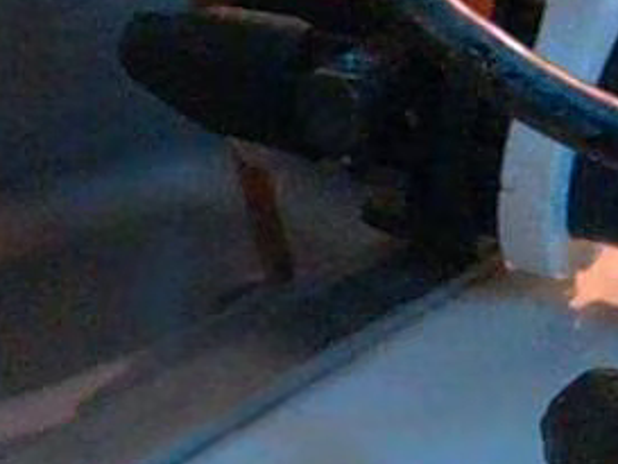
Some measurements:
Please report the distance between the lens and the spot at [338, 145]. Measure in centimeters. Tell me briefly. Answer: That's 19.2 centimetres.
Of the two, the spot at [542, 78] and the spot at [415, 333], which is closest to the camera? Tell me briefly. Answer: Going with the spot at [542, 78].
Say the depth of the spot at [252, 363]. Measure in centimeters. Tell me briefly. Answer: Somewhere near 17.1 centimetres.
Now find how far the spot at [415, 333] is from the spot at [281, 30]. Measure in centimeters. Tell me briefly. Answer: Approximately 6.8 centimetres.
